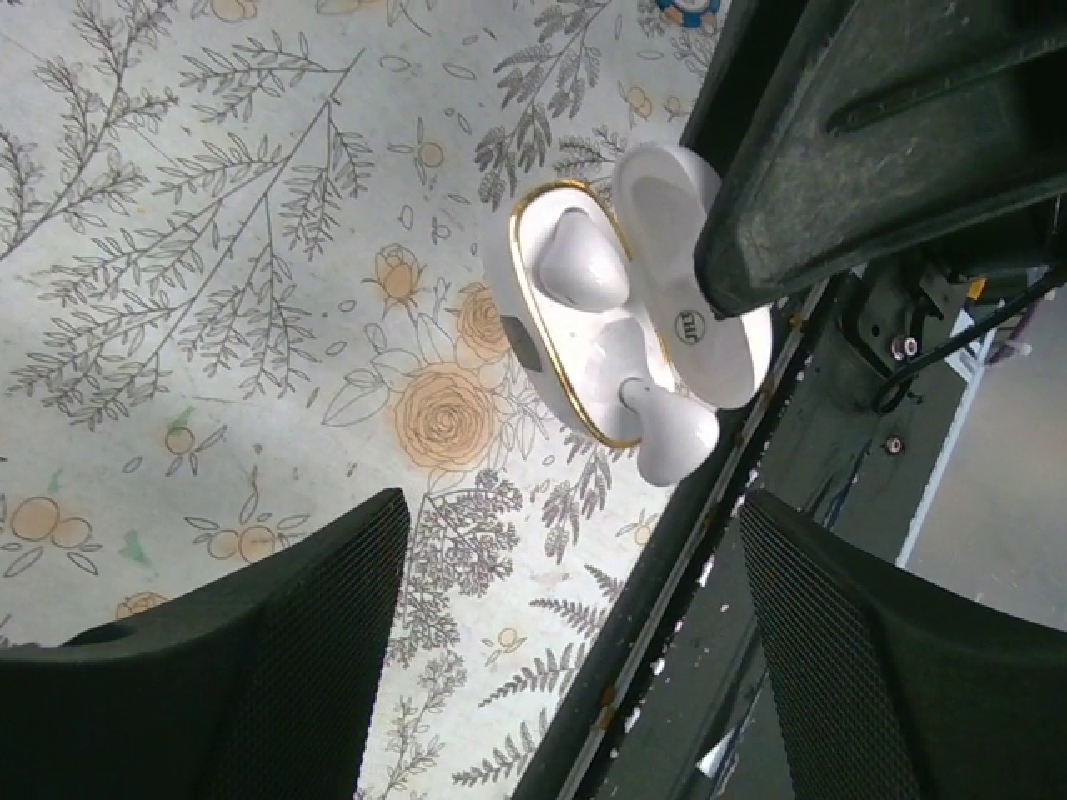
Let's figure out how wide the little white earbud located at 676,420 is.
Something like 1.4 cm.
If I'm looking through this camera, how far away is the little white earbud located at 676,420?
13.5 cm, roughly.
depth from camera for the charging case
14.5 cm, roughly.
